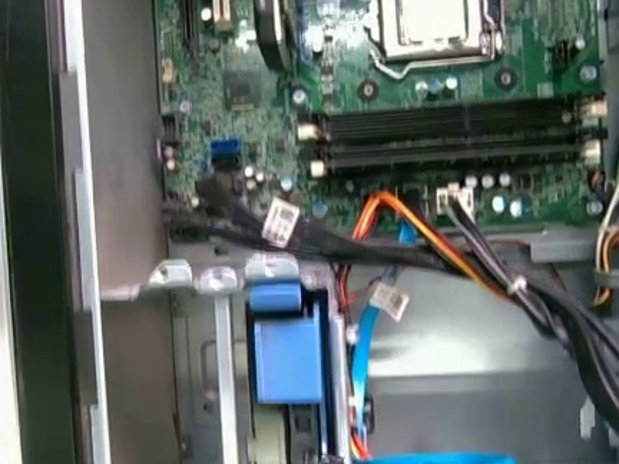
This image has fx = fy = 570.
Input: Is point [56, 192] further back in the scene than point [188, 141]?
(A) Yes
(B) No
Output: (B) No
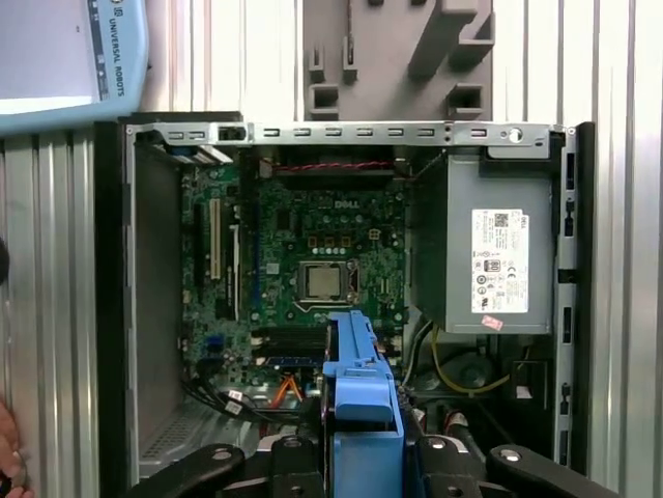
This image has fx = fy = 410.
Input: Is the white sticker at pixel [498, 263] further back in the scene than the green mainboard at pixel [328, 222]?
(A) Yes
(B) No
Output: (B) No
